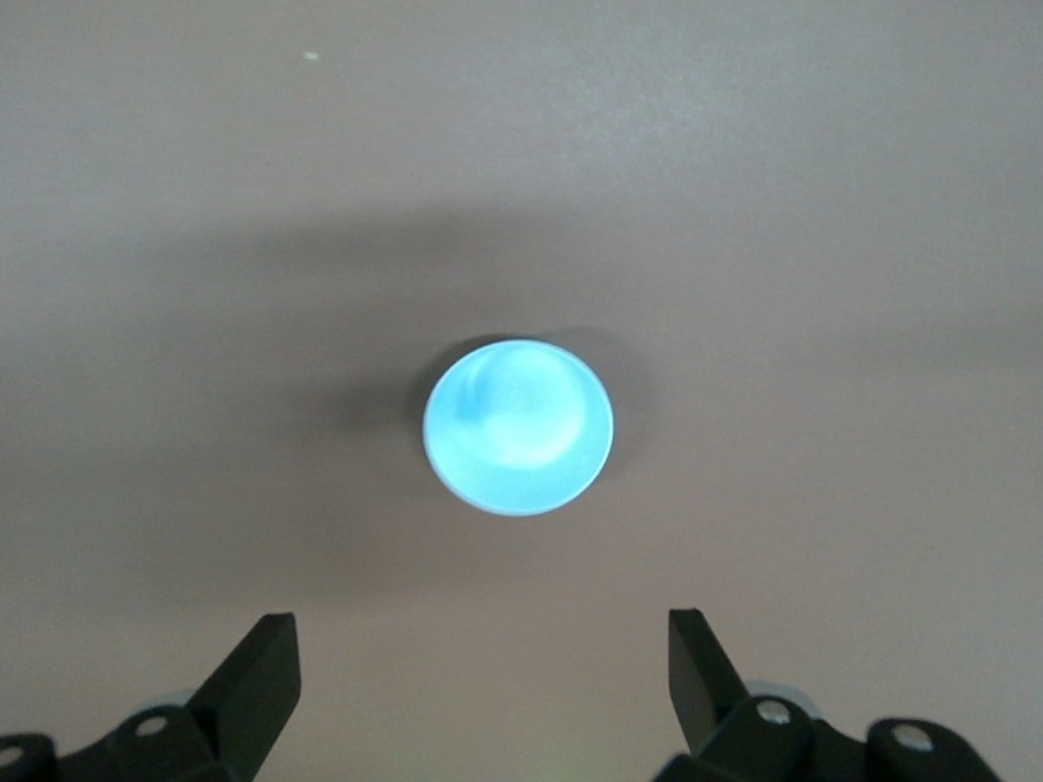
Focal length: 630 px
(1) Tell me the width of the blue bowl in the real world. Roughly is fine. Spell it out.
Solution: thirteen centimetres
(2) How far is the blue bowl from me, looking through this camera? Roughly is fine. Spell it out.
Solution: forty-four centimetres
